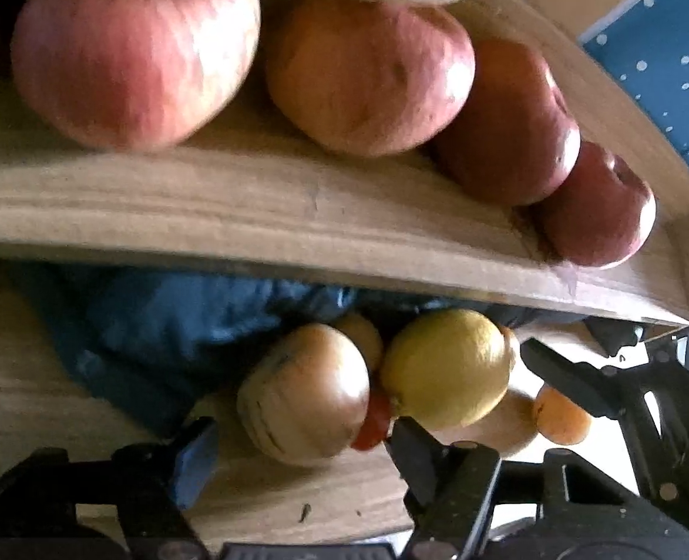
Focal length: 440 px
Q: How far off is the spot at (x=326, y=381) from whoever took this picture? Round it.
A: approx. 14 cm
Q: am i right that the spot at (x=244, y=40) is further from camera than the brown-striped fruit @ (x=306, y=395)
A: no
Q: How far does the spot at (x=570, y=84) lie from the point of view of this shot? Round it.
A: approx. 19 cm
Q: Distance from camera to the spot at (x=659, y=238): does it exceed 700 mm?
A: no
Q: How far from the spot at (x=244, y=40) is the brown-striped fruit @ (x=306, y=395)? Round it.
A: approx. 10 cm
